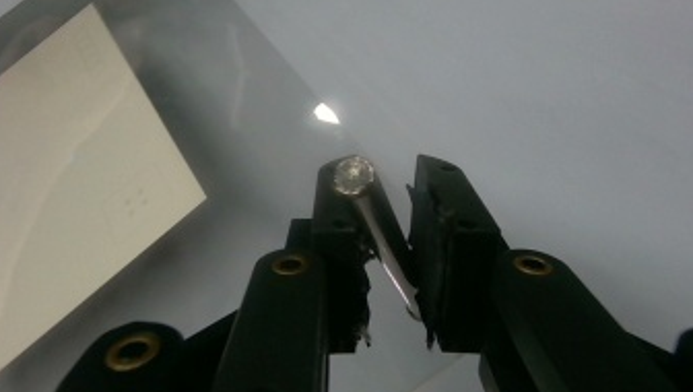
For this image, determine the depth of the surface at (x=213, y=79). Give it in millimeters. ~277 mm.
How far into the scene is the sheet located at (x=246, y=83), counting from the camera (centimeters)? ~26.9 cm.
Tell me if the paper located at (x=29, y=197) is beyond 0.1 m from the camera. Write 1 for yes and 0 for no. 1
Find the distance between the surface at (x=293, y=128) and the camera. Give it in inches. ~9.4 in.
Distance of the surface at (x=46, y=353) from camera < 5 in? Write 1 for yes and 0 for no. 0
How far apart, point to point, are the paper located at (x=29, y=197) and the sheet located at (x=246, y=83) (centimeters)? ~13.6 cm.
